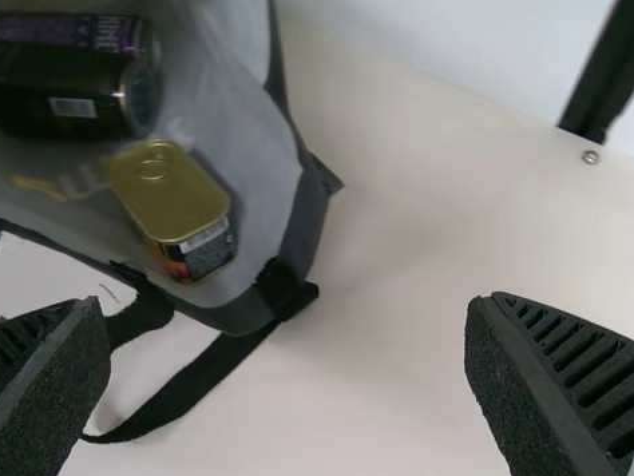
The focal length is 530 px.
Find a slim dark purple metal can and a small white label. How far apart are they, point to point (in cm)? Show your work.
Slim dark purple metal can: at (50, 32), depth ≈ 40.5 cm
Small white label: at (72, 107), depth ≈ 39.0 cm
Gap in the image plane ≈ 6.9 cm
Depth gap = 40.5 - 39.0 = 1.5 cm
Total distance = √(gap in the image plane² + depth gap²) = √(6.9² + 1.5²) = 7.1 cm
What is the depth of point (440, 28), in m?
0.43
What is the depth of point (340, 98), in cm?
45.9
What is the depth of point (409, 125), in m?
0.44
